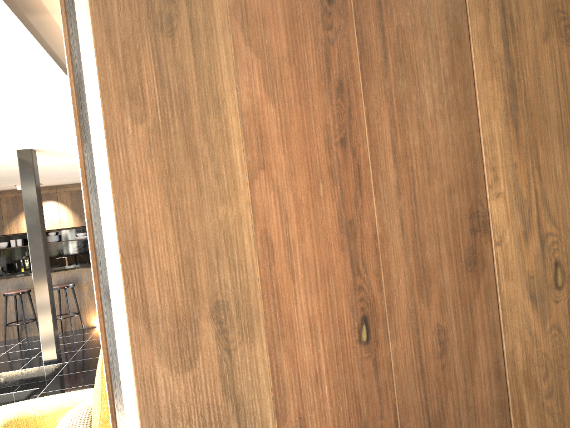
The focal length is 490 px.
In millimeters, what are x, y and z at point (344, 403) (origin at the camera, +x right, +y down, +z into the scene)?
(142, 436, 1180)

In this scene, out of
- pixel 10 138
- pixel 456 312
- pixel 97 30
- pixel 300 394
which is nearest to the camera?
pixel 97 30

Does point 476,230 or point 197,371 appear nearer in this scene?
point 197,371

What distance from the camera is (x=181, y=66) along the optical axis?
1.11 m

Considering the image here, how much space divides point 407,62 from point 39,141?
5589 mm

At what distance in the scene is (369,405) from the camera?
1192 mm

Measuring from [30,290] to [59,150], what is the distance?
8.53 feet

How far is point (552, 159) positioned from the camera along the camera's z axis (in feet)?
4.22

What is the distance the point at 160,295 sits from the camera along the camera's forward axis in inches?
43.3

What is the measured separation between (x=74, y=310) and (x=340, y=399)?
7930 millimetres

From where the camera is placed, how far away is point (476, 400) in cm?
124

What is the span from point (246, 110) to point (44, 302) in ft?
19.7

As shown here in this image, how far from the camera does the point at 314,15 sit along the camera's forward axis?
1170 millimetres

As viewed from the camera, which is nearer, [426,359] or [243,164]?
[243,164]

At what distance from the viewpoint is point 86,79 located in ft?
3.59

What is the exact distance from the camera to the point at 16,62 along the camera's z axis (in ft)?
10.4

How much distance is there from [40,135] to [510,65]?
17.6 ft

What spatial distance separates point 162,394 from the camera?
110 cm

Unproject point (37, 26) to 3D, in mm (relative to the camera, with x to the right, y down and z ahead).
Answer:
(-1712, -1340, 3408)

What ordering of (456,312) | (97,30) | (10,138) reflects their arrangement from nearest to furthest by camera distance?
(97,30) < (456,312) < (10,138)

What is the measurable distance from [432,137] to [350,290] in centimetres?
43

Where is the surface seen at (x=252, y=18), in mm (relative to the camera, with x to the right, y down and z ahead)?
(-75, -468, 1141)
